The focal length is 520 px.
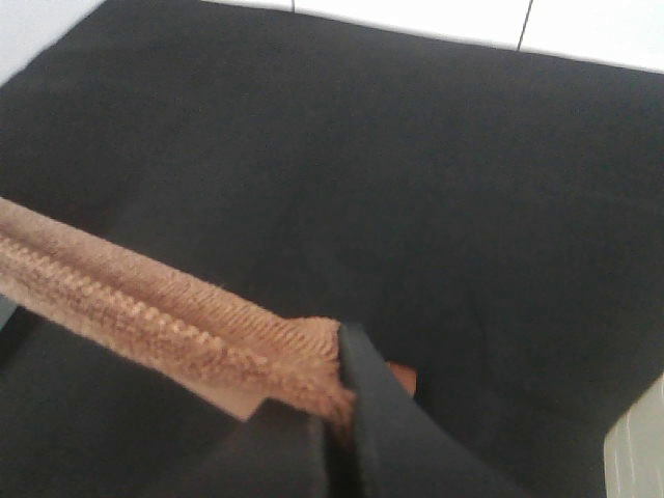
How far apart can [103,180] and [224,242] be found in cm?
22.7

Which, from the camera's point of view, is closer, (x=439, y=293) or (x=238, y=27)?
(x=439, y=293)

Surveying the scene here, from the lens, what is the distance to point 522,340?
55.4 centimetres

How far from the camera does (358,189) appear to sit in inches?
28.12

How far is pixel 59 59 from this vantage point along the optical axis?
965 millimetres

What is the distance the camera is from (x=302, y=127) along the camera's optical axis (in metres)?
0.808

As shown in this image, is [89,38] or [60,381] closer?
[60,381]

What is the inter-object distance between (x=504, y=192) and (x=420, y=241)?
14.5cm

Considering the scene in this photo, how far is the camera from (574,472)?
1.531 feet

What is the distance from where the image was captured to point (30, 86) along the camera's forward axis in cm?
91.3

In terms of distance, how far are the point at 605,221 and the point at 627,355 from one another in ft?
0.620

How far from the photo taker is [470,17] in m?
0.965

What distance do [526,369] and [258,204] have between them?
38.5 cm

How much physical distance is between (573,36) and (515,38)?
3.78 inches

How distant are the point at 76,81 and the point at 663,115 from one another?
95.8 centimetres

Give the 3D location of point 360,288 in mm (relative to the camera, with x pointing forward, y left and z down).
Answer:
(604, -33, 67)

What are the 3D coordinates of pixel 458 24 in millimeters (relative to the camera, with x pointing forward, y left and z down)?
(975, -235, -386)

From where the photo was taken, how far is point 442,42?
959 mm

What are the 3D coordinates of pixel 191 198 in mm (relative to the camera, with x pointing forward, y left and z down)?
(715, 194, -45)

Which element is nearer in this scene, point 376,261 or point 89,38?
point 376,261

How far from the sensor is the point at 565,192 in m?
0.694
